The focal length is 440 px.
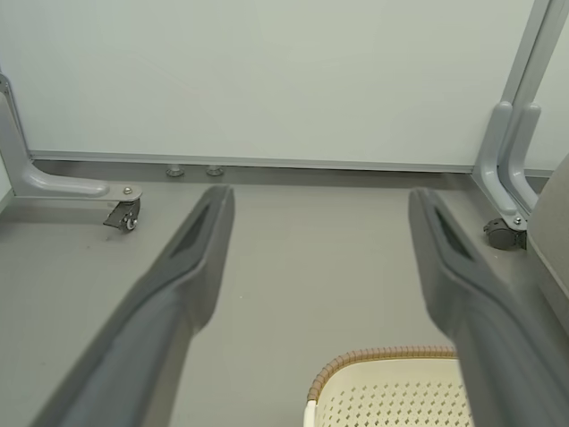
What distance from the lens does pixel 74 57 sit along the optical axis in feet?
2.500

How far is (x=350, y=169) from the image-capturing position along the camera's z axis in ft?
3.418

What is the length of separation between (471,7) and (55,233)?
861mm

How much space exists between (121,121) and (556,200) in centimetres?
76.9

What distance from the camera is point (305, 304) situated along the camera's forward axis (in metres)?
0.723

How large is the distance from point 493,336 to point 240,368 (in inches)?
23.72

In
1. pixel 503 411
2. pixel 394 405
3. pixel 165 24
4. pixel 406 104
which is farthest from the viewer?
pixel 406 104

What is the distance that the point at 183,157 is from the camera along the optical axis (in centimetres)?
90.2

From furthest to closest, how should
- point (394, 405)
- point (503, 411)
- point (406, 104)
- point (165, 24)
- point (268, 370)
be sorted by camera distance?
point (406, 104) → point (165, 24) → point (268, 370) → point (394, 405) → point (503, 411)

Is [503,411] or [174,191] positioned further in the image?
[174,191]

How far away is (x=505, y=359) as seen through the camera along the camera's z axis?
0.065 m

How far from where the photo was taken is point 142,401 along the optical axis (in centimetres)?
6.6

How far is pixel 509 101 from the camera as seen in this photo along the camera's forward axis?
2.833 feet

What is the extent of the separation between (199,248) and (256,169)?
940 millimetres

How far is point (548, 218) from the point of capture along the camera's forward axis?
25.71 inches

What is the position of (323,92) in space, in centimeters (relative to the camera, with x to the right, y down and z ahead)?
(7.7, -23.4, 83.0)

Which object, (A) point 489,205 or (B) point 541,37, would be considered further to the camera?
(A) point 489,205

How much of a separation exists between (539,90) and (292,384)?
0.742 metres

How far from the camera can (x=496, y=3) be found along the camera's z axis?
74.3cm

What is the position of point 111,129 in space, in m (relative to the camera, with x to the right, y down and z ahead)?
(-0.333, -0.164, 0.851)

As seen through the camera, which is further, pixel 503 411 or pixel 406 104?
pixel 406 104

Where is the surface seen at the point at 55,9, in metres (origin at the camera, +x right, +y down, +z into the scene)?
(-0.378, -0.338, 0.710)

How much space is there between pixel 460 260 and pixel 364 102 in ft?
2.662
